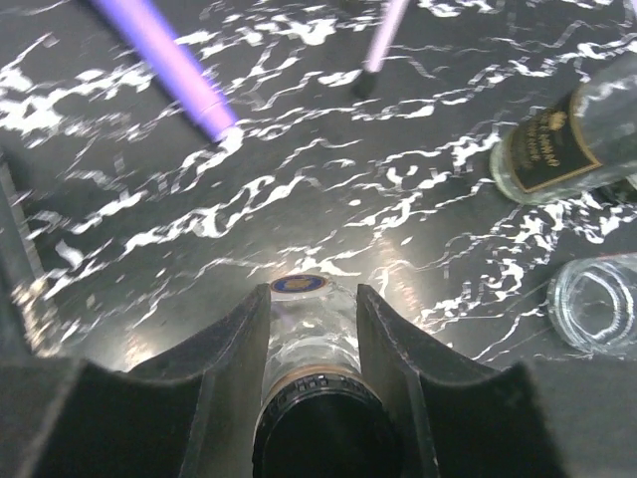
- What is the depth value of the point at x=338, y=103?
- 0.370 m.
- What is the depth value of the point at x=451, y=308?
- 0.360 m.
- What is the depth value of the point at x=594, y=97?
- 0.282 m.
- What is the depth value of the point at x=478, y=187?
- 0.388 m.
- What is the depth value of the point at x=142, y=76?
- 0.332 m.
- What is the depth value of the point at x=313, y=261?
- 0.339 m.
